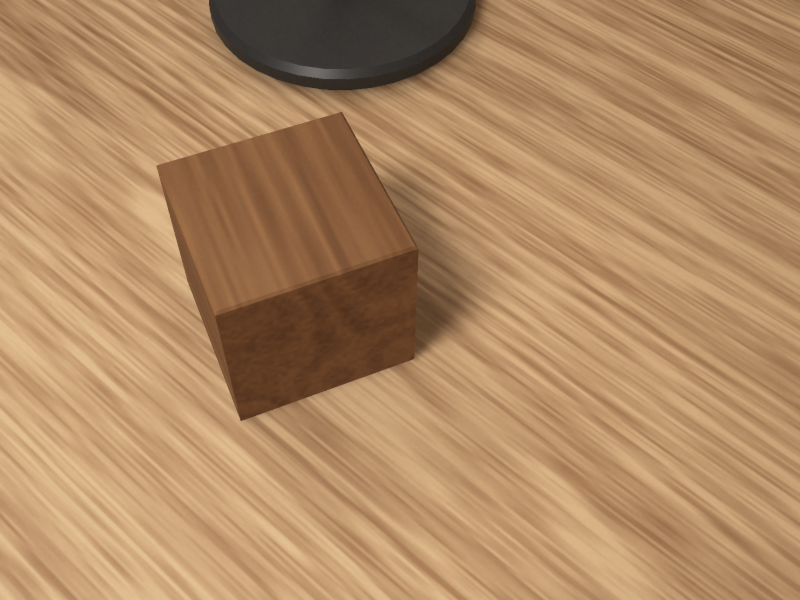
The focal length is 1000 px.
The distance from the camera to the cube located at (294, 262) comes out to 20.3 cm.
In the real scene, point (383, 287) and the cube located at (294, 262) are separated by 2.1 cm, point to point.
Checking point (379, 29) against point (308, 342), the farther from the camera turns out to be point (379, 29).
